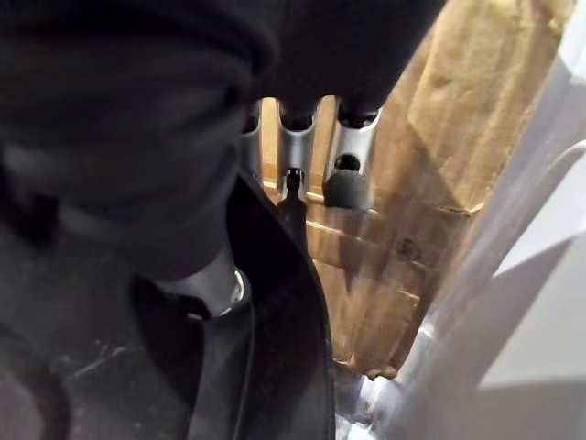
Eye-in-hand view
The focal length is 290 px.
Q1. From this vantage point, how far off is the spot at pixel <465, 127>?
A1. 14.2cm or so.

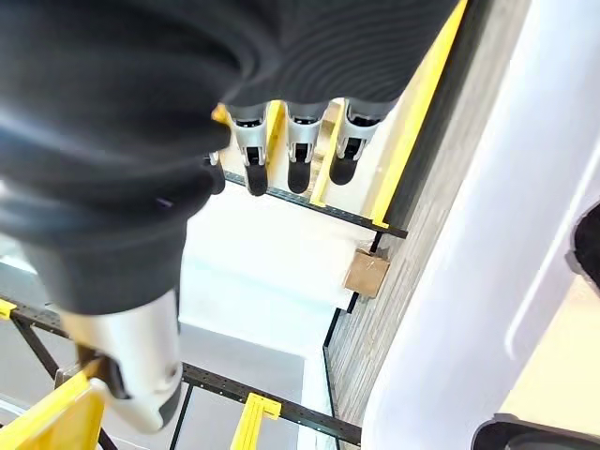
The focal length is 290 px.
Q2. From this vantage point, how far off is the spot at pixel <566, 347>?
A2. 16.2cm or so.

